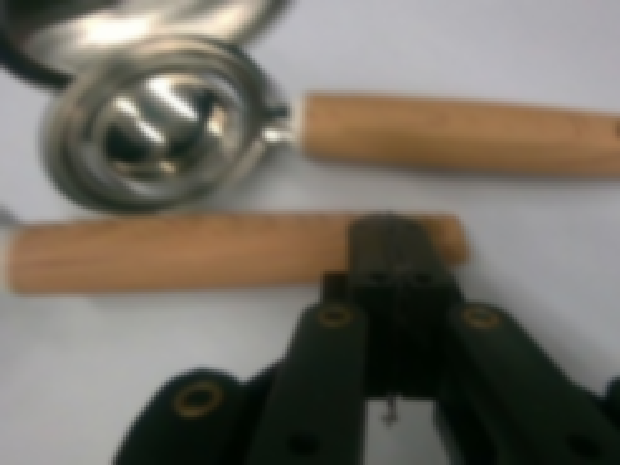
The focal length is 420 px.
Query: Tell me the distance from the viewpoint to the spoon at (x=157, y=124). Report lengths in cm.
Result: about 14.1 cm
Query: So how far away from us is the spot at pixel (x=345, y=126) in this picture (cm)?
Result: about 12.1 cm
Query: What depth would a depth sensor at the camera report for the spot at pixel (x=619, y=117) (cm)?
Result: about 11.4 cm
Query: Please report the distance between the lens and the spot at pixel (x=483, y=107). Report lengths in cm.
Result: about 11.8 cm
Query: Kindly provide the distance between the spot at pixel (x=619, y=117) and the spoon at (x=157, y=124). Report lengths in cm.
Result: about 14.1 cm
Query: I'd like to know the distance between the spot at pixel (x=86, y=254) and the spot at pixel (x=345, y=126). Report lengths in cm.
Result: about 8.0 cm
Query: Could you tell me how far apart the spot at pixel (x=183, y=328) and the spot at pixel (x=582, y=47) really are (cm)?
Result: about 16.4 cm
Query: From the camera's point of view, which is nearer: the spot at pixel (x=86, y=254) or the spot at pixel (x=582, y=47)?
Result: the spot at pixel (x=86, y=254)
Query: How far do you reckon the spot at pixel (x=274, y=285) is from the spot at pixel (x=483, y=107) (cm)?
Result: about 8.0 cm
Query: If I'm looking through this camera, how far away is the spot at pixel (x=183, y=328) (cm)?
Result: about 12.6 cm
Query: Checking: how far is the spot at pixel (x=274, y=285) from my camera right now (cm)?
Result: about 12.5 cm
